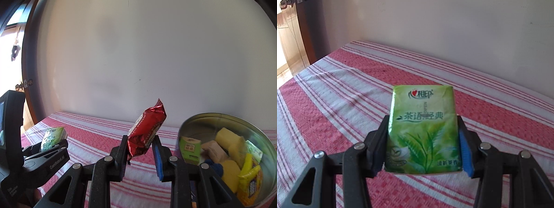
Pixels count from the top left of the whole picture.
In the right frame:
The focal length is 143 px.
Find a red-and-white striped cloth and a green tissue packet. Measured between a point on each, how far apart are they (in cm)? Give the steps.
Red-and-white striped cloth: at (321, 109), depth ≈ 18.5 cm
Green tissue packet: at (423, 129), depth ≈ 9.5 cm
Difference across the image ≈ 16.4 cm
Depth difference = 18.5 − 9.5 = 9.0 cm
Straight-line distance = √(difference across the image² + depth difference²) = √(16.4² + 9.0²) = 18.7 cm
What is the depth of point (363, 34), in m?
0.426
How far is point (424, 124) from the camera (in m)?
0.097
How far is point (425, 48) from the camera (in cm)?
34.6
